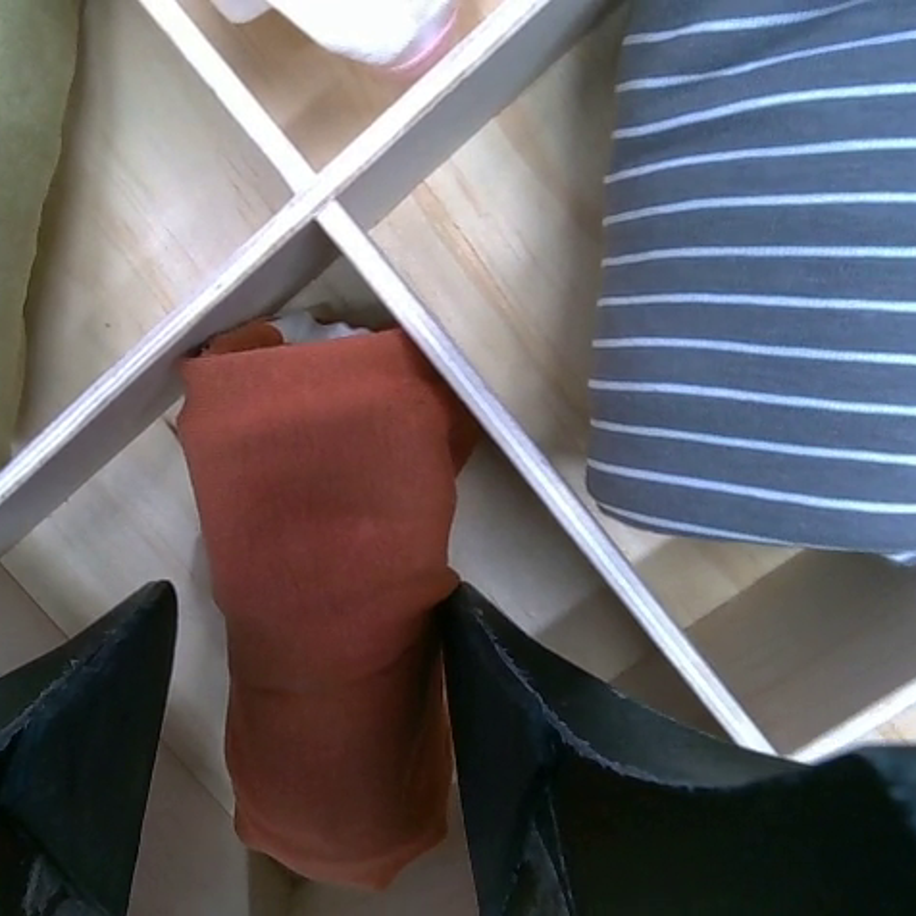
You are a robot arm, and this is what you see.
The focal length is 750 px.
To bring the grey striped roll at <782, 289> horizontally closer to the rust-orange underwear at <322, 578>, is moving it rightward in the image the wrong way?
yes
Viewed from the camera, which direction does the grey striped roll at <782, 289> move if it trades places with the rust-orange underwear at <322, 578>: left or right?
left
